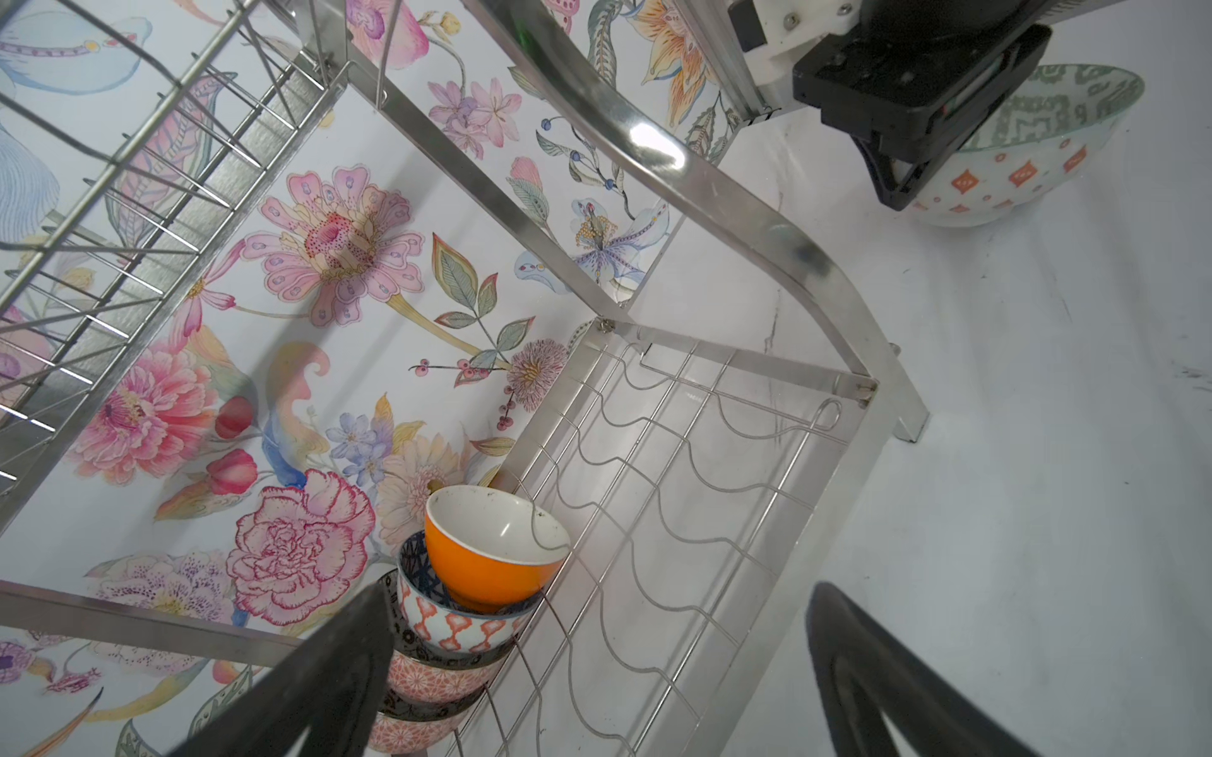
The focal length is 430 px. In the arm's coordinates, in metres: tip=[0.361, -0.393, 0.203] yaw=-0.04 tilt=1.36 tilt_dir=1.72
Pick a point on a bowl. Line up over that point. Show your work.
Bowl: at (490, 537)
Spot straight below the gripper: (880, 734)
Gap right in the image ≈ -0.230 m
Gap up in the image ≈ 0.139 m
Image right, in the arm's axes = (cos(yaw), sin(yaw)) = (cos(-0.04), sin(-0.04)) = (0.999, -0.040)
Image up, in the arm's axes = (-sin(yaw), cos(yaw)) = (0.040, 0.999)
Move = gap right × image right + gap up × image up = -0.230 × (0.999, -0.040) + 0.139 × (0.040, 0.999) = (-0.224, 0.148) m
Target = tip + move = (0.361, -0.393) + (-0.224, 0.148) = (0.137, -0.245) m
Distance to move = √((-0.224)² + 0.148²) = 0.268 m
Lined up before the move (within 0.02 m)? 0.268 ≥ 0.02, so no
